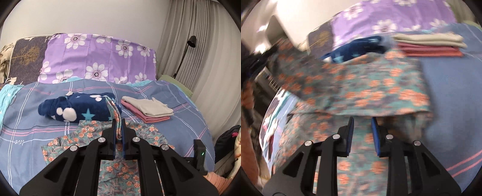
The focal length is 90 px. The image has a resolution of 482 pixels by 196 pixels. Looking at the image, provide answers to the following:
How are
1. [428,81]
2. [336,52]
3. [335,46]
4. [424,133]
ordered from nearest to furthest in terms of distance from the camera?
[424,133], [428,81], [336,52], [335,46]

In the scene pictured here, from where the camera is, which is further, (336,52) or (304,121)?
(336,52)

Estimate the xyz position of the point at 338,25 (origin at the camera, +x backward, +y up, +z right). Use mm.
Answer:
(-875, 861, -298)

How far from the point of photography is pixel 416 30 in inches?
22.49

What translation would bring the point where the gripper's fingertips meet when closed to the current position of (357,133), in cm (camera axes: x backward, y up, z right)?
(-1.4, -2.5, -0.9)

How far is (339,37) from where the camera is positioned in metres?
0.923

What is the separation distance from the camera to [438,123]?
9.1 cm

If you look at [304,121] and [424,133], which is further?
[304,121]

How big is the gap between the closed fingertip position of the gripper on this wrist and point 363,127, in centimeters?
2.3

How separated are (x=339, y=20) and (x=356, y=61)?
1034 mm

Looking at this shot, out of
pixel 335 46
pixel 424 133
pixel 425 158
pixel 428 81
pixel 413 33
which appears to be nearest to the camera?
pixel 425 158

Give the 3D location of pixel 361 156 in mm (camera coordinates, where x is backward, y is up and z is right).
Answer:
(-113, -89, -2)

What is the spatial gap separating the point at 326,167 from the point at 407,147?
0.216 feet

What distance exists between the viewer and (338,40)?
93.8 centimetres

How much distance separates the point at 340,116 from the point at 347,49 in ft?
0.870

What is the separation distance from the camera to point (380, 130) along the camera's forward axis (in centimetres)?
9.1

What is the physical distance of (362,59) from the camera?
0.271 m

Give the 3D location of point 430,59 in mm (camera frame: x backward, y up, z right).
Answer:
(-173, 90, 171)

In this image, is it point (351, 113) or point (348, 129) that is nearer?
point (348, 129)

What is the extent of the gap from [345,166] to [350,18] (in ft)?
3.948

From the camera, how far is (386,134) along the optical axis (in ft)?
0.265

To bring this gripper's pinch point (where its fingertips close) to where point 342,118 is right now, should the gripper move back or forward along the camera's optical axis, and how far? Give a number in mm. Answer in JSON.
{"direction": "forward", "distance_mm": 48}

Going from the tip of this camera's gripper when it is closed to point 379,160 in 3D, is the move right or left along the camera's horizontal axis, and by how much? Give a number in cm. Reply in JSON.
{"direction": "right", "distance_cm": 2.2}

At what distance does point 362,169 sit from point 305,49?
62.65 inches

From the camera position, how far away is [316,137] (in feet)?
0.541

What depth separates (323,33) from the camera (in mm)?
973

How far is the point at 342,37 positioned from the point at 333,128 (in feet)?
3.471
